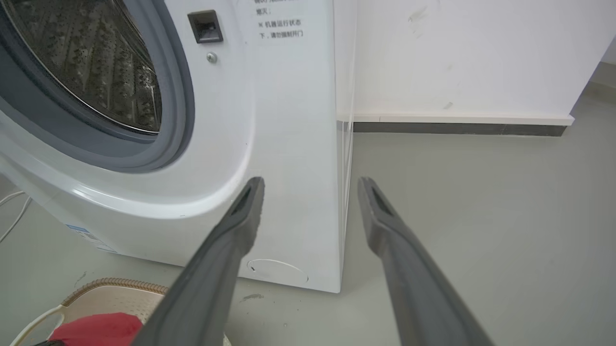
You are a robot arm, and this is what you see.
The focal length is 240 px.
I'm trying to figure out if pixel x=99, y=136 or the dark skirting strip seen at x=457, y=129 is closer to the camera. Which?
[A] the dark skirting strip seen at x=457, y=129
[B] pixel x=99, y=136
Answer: B
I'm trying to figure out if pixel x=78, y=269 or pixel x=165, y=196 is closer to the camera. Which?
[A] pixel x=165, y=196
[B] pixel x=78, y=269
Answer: A
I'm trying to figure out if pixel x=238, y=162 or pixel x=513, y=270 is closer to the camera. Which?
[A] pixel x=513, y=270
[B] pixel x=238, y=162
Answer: B
